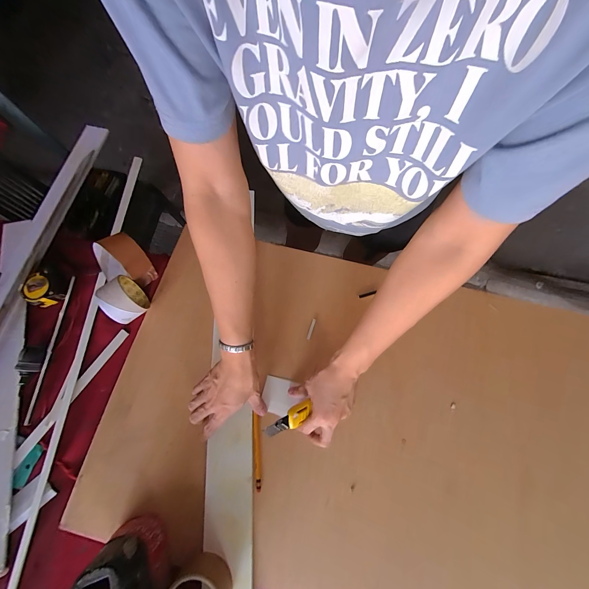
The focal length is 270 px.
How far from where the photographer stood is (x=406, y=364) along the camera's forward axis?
0.52 m

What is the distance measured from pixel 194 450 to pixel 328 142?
0.51 metres

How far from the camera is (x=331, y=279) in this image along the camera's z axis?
0.58 meters

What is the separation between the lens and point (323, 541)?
1.442ft

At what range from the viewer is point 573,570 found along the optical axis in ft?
1.38

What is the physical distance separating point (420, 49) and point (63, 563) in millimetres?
809

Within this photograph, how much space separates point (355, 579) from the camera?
0.42m

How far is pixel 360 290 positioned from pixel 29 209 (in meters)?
1.26

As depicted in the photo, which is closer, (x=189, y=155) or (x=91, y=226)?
(x=189, y=155)

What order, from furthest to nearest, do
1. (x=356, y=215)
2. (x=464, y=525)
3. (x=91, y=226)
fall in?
(x=91, y=226) → (x=464, y=525) → (x=356, y=215)

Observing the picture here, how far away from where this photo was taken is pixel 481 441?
1.587 feet

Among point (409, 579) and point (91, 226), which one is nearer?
point (409, 579)

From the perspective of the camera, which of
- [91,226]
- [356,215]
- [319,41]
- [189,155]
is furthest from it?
[91,226]

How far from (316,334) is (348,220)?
0.747 ft

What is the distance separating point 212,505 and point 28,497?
0.31 m

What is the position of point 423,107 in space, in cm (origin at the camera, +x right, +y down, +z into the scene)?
(10.6, -15.4, 22.3)

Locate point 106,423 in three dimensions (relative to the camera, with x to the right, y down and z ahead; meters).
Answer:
(-0.335, 0.230, 0.485)

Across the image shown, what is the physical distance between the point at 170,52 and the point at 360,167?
19.6cm

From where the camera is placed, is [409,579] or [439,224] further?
[409,579]

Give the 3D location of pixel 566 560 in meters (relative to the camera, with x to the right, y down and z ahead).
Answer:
(0.425, 0.416, 0.424)

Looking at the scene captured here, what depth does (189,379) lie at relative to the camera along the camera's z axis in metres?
0.51

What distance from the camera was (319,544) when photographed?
1.439 ft

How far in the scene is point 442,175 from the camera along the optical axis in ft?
0.84
